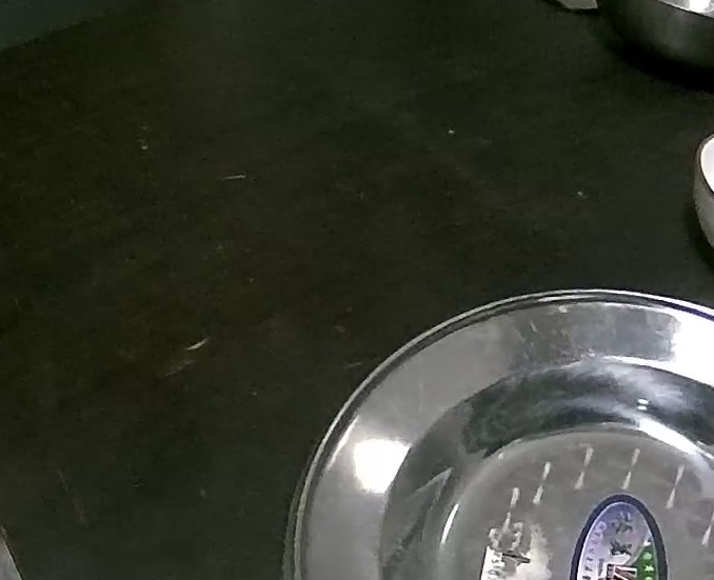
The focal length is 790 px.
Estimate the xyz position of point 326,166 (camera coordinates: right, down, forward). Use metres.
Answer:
(-0.013, -0.053, 0.337)

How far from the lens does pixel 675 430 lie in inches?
7.90

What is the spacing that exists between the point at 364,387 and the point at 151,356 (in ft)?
0.311

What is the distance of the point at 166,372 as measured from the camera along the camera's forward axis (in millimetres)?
254

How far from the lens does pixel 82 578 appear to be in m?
0.200

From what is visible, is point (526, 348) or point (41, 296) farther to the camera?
point (41, 296)

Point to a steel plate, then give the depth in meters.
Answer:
(607, 556), 0.179 meters

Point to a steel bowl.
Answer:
(696, 3)

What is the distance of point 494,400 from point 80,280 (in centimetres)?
16.8

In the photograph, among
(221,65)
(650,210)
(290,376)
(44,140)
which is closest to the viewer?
(290,376)

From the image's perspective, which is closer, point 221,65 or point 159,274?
point 159,274

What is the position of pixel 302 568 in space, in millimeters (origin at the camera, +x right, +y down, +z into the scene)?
(-12, 58, 157)

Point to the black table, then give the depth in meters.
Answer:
[249, 230], 0.307 meters

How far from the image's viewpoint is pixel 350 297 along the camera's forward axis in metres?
0.279

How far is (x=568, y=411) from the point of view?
0.205 m

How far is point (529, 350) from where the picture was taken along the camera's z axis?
0.208 metres

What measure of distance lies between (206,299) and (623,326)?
14.5cm

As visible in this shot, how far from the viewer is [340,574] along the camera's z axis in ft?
0.528

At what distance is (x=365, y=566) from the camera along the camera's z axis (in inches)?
6.49

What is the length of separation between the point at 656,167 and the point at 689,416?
0.177 meters
